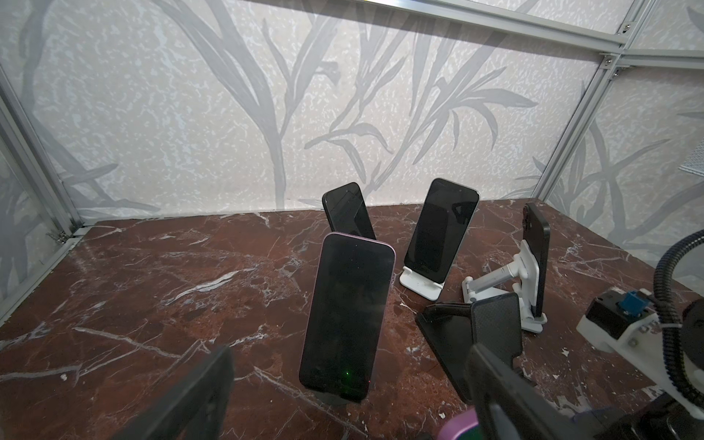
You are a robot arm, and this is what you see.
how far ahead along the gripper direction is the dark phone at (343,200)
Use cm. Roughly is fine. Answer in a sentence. The along-axis distance from the fingertips to the dark phone at (343,200) works out to 24 centimetres.
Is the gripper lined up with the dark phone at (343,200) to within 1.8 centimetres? no
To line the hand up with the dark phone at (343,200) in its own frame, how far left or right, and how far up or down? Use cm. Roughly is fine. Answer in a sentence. To center the dark phone at (343,200) on the tool axis, the gripper moves 1 centimetre left and 4 centimetres down.
